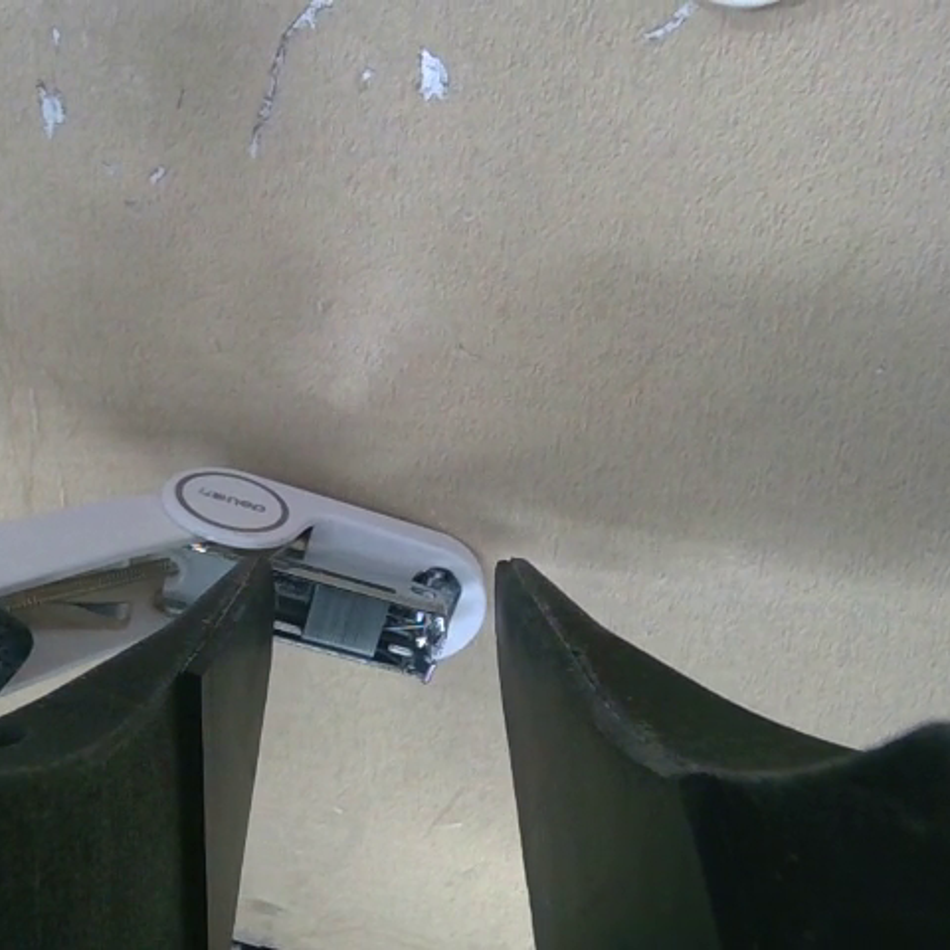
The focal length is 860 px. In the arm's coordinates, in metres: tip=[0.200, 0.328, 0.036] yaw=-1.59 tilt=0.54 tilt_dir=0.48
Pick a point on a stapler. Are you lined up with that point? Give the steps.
Stapler: at (99, 569)
Going straight down, the gripper lands at: (409, 530)
Gap right in the picture: about -0.037 m
Gap up in the picture: about 0.010 m, after correcting for the viewing angle (in raw pixels, the point is below the landing spot)
Picture right, in the arm's axes = (cos(yaw), sin(yaw)) = (cos(-1.59), sin(-1.59)) = (-0.019, -1.000)
Picture up, in the arm's axes = (-sin(yaw), cos(yaw)) = (1.000, -0.019)
Move = gap right * picture right + gap up * picture up = -0.037 * (-0.019, -1.000) + 0.010 * (1.000, -0.019) = (0.011, 0.037) m
Goal = tip + move = (0.200, 0.328) + (0.011, 0.037) = (0.211, 0.365) m
Length of the move = sqrt(0.011^2 + 0.037^2) = 0.039 m
Lined up (within 0.02 m)? 0.039 >= 0.02, so no
